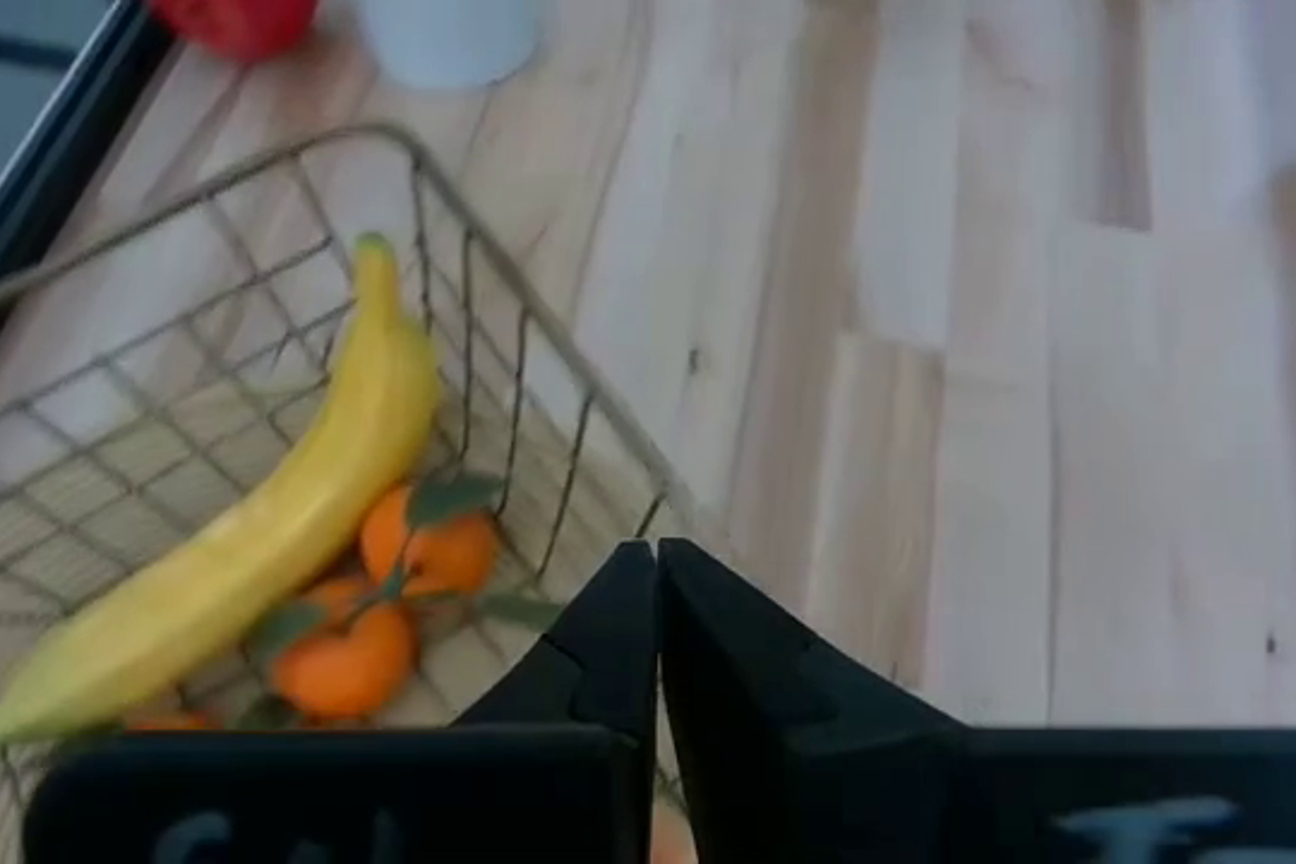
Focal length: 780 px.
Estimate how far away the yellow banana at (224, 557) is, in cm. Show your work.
True size ≈ 16.1 cm
Opposite edges: (88, 729), (414, 319)
Size in pixels = √((414 - 88)² + (729 - 319)²) = 524 px
Distance = focal length · true size / size in pixels = 780 · 16.1 / 524 = 24.0 cm
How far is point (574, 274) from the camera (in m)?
0.34
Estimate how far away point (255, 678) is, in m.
0.28
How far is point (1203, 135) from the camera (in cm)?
36.5
